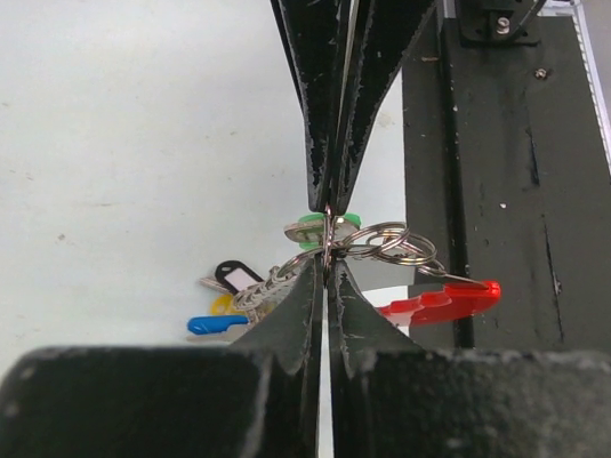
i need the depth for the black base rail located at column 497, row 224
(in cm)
32.0

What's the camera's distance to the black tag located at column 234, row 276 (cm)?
31.4

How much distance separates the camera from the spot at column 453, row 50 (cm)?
37.7

